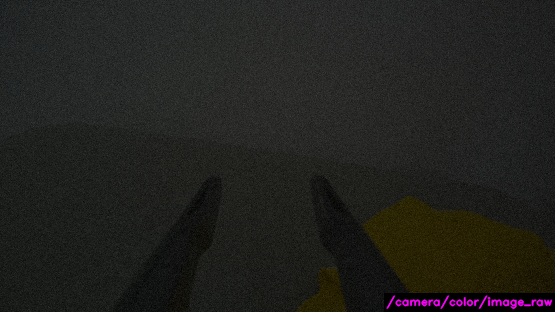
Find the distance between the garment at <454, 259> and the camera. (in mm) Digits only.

202

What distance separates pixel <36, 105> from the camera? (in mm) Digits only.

546

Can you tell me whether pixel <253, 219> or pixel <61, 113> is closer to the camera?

pixel <253, 219>

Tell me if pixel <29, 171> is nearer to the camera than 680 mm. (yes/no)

yes

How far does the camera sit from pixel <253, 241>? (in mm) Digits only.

241

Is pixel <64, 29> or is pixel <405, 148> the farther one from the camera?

pixel <405, 148>

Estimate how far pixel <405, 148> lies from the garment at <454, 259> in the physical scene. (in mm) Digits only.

494

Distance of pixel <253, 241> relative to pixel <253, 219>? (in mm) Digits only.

30

